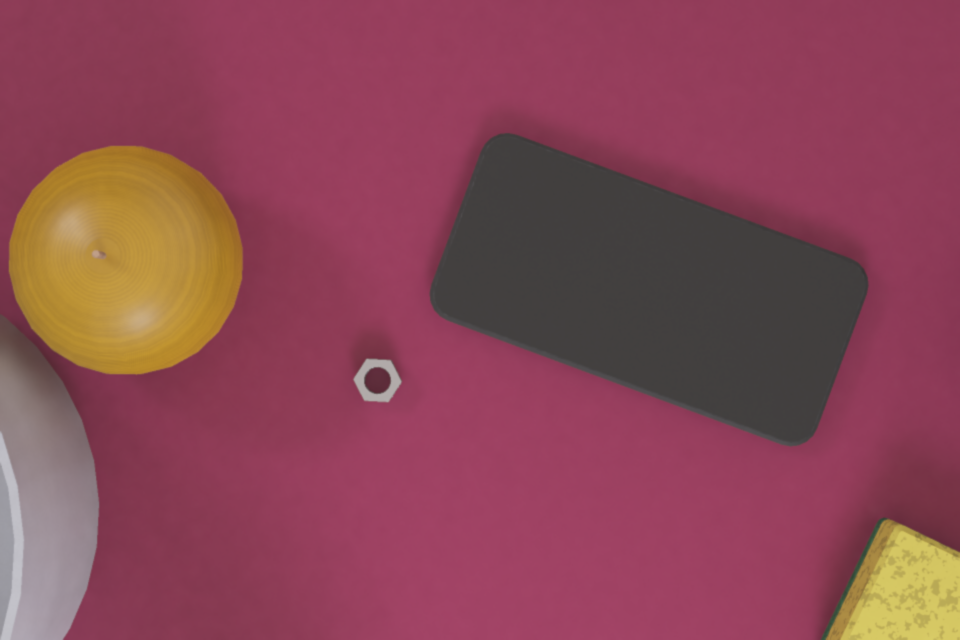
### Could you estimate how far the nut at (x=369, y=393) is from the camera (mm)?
635 mm

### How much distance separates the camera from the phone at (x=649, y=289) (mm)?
635 mm

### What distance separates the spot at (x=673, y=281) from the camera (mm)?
635 mm

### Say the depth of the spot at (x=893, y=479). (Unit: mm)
642 mm

